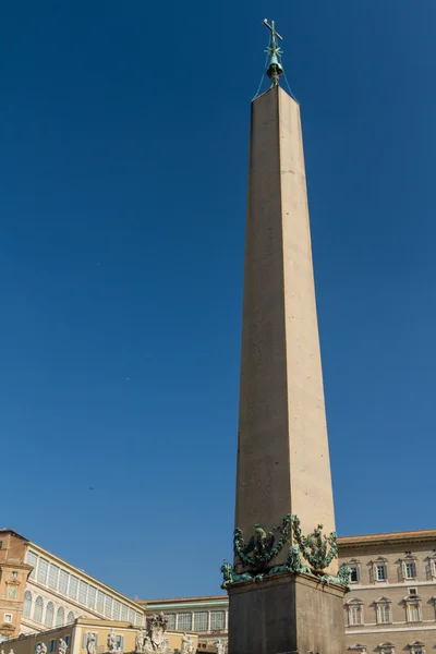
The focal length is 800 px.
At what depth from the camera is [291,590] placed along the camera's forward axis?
11.6 meters

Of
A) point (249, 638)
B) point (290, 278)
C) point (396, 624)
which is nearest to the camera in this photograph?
point (249, 638)

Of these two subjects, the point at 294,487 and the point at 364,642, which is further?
the point at 364,642

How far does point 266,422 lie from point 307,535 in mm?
1964

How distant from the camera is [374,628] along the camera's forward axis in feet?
194

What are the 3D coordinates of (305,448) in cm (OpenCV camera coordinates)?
(140, 194, 1276)

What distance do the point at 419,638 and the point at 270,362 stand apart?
167 ft

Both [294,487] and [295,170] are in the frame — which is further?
[295,170]

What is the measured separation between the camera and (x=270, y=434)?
12.9 m

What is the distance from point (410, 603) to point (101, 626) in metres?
22.5

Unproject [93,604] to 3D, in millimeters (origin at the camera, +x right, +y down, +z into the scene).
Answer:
(-10876, 24174, 69812)

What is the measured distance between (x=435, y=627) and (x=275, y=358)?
5058 cm

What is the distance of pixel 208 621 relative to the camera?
71625mm

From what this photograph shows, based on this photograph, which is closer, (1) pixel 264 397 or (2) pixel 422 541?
(1) pixel 264 397

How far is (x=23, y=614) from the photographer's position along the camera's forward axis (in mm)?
61031

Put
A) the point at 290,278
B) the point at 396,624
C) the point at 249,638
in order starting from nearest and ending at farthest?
the point at 249,638 < the point at 290,278 < the point at 396,624

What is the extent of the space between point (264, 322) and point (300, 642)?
5308 millimetres

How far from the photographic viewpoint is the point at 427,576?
59219 mm

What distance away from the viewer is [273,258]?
14461mm

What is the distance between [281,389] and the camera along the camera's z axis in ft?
43.0

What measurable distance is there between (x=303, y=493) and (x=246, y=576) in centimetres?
153

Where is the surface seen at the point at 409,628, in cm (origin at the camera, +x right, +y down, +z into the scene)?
(1387, 2186, 5809)

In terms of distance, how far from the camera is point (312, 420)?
43.3 ft
